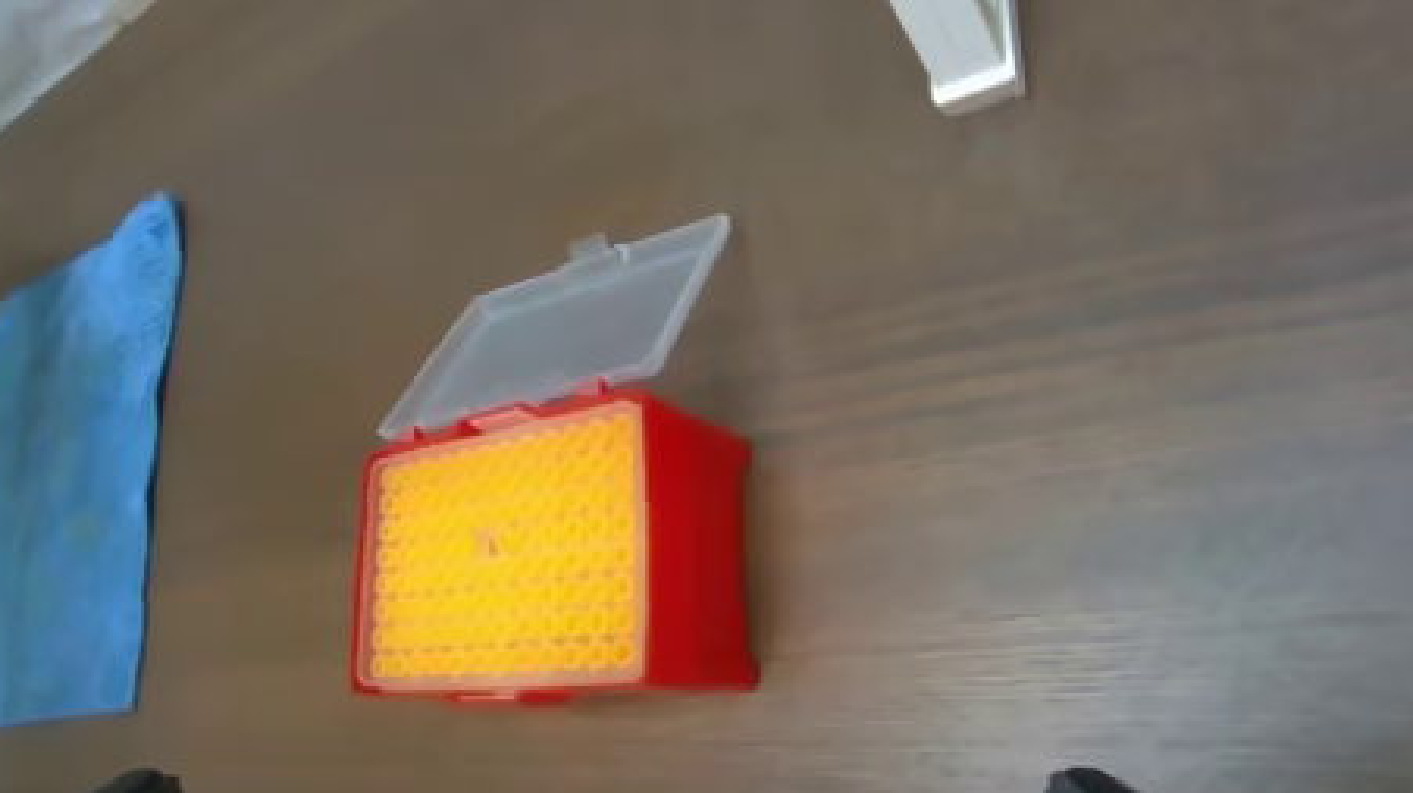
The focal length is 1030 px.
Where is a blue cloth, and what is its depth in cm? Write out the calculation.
Pixel: (39, 553)
Endpoints: (19, 724), (70, 266)
Span in pixels = sqrt((70 - 19)^2 + (724 - 266)^2) = 461 px
Physical span ≈ 30.1 cm
Distance from the camera = focal length * physical span / span in pixels = 1030 * 30.1 / 461 = 67.3 cm
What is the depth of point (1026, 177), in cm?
29.6
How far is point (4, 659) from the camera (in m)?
0.633
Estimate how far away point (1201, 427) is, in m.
0.255
